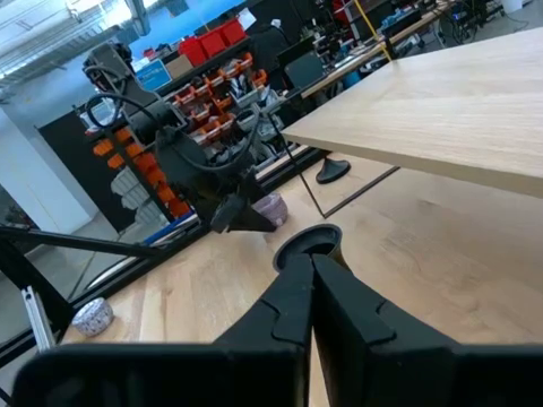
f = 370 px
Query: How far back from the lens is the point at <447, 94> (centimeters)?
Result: Approximately 29.4cm.
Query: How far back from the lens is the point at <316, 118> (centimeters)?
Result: Approximately 46.2cm.
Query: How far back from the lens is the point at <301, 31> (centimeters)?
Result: Approximately 460.7cm.
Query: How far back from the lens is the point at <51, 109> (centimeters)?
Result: Approximately 421.4cm.
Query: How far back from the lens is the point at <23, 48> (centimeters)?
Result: Approximately 390.0cm.
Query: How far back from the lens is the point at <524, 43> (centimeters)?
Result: Approximately 30.2cm.
